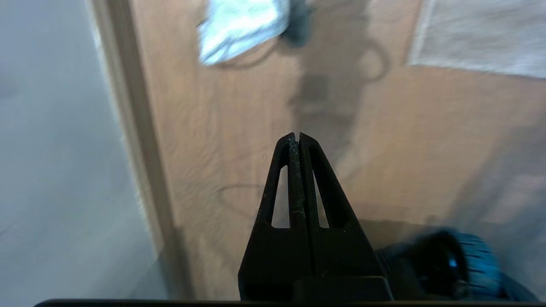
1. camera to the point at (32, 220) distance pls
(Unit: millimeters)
293 mm from the camera.
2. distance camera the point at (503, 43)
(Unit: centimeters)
Maybe 36.7 cm.
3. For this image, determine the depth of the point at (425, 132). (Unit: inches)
18.2 in from the camera.
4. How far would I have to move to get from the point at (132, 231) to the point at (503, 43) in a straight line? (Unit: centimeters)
Straight line: 64.4 cm.
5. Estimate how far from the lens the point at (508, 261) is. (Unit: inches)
Close to 23.8 in.
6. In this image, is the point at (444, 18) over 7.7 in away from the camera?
yep
